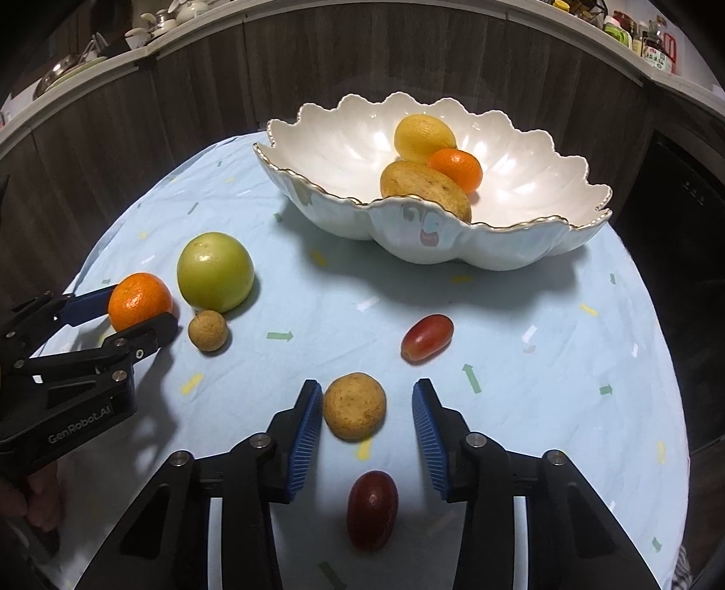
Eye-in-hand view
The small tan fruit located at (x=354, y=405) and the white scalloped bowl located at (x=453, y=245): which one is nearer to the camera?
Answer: The small tan fruit
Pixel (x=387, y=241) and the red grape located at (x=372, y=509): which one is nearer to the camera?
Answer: The red grape located at (x=372, y=509)
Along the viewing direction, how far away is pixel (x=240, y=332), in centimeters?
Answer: 14.6 centimeters
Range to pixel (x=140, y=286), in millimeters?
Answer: 129 millimeters
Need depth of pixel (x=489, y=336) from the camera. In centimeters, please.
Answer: 14.2 centimeters
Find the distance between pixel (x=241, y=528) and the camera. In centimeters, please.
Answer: 3.9 centimeters
